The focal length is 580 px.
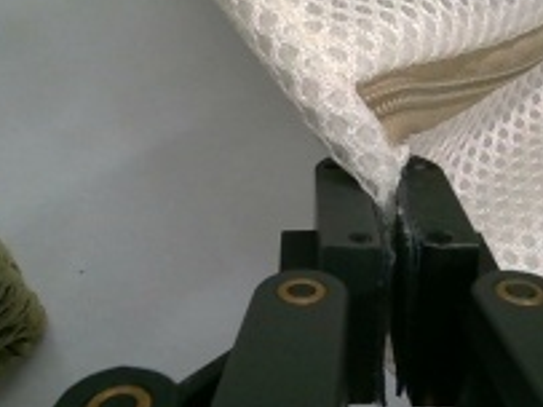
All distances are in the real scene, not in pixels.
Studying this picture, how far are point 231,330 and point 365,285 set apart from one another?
0.084 m

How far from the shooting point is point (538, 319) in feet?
0.214

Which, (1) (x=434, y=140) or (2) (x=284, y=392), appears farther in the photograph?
(1) (x=434, y=140)

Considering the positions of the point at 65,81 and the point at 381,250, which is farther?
the point at 65,81

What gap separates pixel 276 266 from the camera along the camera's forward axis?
16.7 cm

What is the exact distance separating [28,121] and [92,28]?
37 millimetres

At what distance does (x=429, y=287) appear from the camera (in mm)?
79

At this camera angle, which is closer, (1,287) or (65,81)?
(1,287)

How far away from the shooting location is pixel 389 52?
12.6 cm

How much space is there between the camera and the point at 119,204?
0.166 meters

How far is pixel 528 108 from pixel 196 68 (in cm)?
10.2

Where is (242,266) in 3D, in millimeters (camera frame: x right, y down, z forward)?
(-8, 18, 165)

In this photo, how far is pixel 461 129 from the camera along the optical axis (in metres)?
0.157

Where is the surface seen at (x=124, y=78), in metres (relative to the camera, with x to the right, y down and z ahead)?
(-0.044, -0.038, 0.179)

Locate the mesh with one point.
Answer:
(445, 20)

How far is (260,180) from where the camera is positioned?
0.575ft

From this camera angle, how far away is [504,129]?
160mm

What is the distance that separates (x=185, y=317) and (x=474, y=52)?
0.105m
